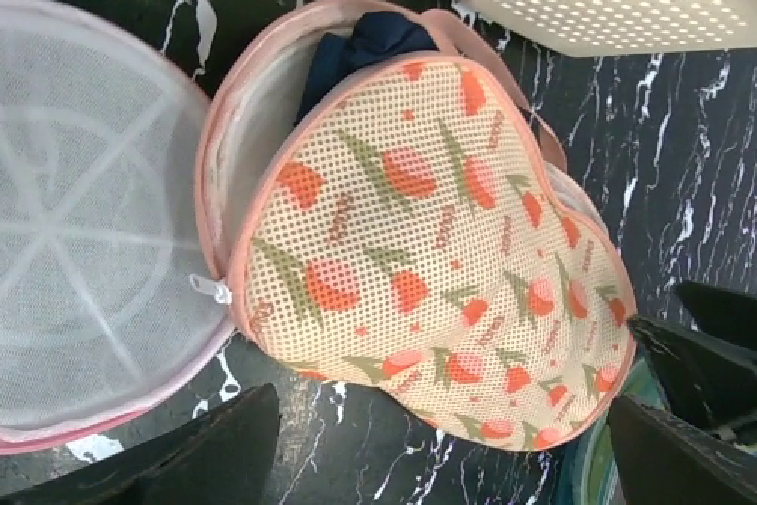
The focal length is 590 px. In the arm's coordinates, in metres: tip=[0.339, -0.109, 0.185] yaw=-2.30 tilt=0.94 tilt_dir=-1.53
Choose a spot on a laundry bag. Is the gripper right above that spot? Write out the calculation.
Laundry bag: pixel (88, 323)
Where the gripper would land: (212, 302)
Gap right in the image: about -0.042 m
Gap up in the image: about -0.005 m
Image right, in the arm's axes = (cos(yaw), sin(yaw)) = (cos(-2.30), sin(-2.30)) = (-0.666, -0.746)
Image up, in the arm's axes = (-sin(yaw), cos(yaw)) = (0.746, -0.666)
Move = gap right * image right + gap up * image up = -0.042 * (-0.666, -0.746) + (-0.005) * (0.746, -0.666) = (0.024, 0.035) m
New position = tip + move = (0.339, -0.109) + (0.024, 0.035) = (0.363, -0.074) m
Length of the move = sqrt(0.024^2 + 0.035^2) = 0.042 m
Lined up (within 0.02 m)? 0.042 >= 0.02, so no
